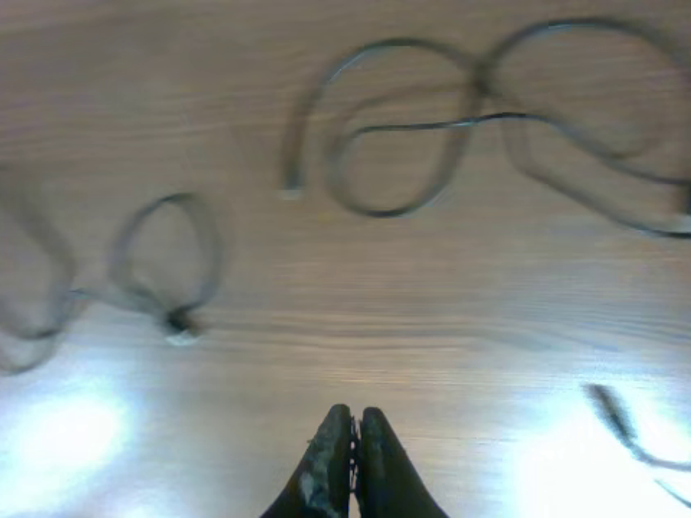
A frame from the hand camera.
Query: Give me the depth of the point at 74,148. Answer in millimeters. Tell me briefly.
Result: Looking through the camera, the point at 74,148 is about 399 millimeters away.
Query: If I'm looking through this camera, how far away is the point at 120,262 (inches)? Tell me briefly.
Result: The camera sees the point at 120,262 at a depth of 16.0 inches.
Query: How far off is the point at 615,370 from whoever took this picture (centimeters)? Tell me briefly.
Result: The point at 615,370 lies at roughly 33.5 centimeters from the camera.
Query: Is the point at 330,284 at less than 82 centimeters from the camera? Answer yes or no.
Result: Yes
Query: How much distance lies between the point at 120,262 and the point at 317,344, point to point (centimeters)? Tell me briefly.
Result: Straight-line distance, the point at 120,262 to the point at 317,344: 18.5 centimeters.
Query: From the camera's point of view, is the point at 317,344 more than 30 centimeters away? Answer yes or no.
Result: Yes
